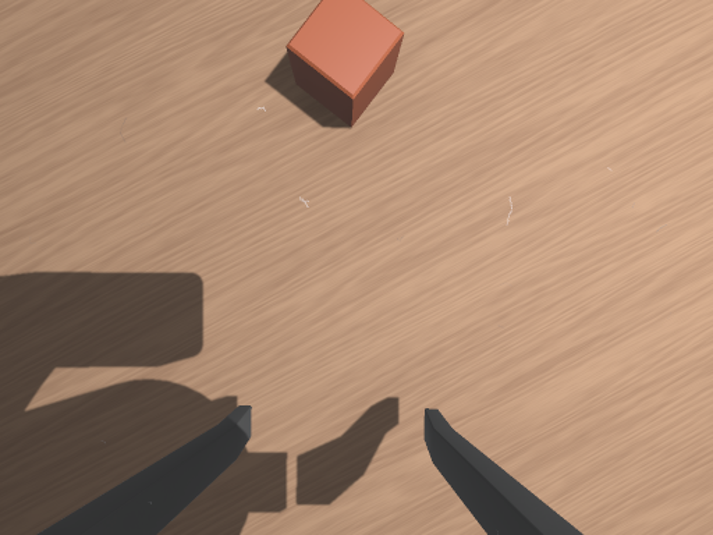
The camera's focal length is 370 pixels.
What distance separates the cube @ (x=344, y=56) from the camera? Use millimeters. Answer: 153 mm.
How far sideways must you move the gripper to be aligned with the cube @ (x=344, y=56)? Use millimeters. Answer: 3 mm right.
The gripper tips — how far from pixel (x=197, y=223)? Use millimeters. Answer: 119 mm.
